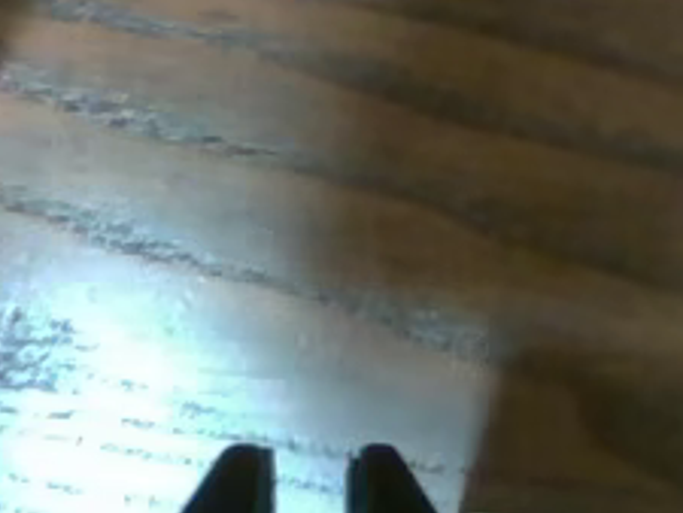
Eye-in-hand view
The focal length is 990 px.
What distance separates point x=201, y=19 from the camera?
[A] 11.2 cm
[B] 17.2 cm
A
How much distance separates the camera from point x=566, y=289?
[A] 5.6 cm
[B] 11.7 cm
[C] 24.3 cm
B
How far is point x=180, y=210 from where the picture was taken?
[A] 11.8 cm
[B] 17.0 cm
[C] 24.5 cm
[D] 8.2 cm
A
How far does point x=122, y=53 lie from the point of view of this shot?
[A] 6.4 cm
[B] 11.4 cm
B
Let me know the depth of point x=286, y=420.
[A] 7.9 cm
[B] 12.3 cm
B
